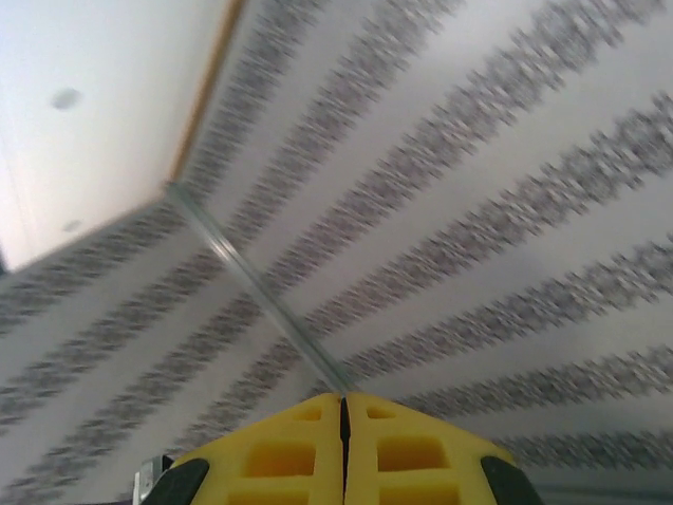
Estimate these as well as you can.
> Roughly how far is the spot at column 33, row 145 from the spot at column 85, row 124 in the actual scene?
28.9 cm
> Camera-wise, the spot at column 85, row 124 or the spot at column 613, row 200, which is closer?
The spot at column 613, row 200
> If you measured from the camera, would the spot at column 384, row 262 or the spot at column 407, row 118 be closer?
The spot at column 407, row 118
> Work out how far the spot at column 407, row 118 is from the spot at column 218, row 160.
43.2 cm
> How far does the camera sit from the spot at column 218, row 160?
82.8 cm
